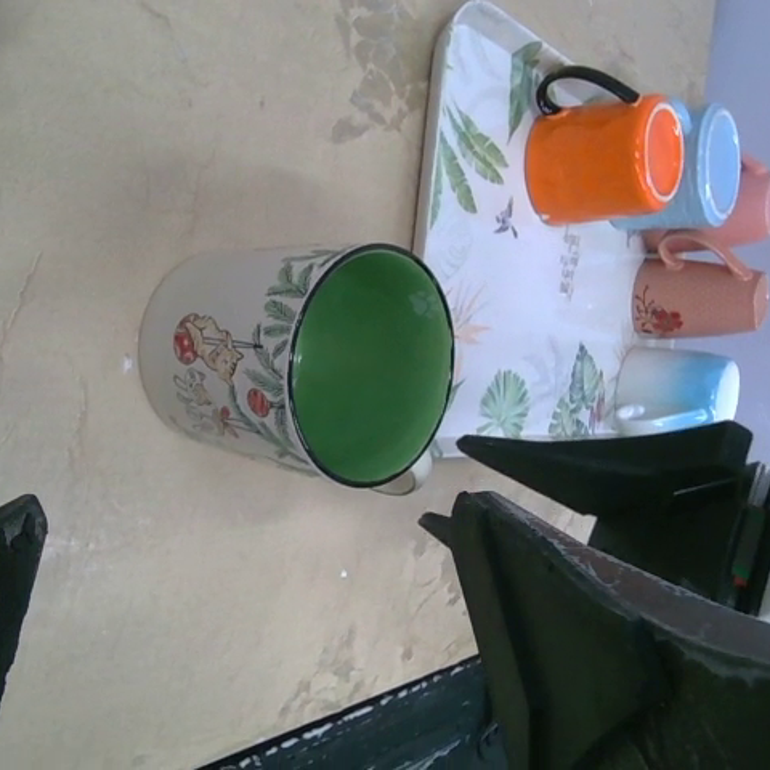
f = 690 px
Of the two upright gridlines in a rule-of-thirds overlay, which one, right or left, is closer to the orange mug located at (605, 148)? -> right
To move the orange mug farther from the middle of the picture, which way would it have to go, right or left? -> right
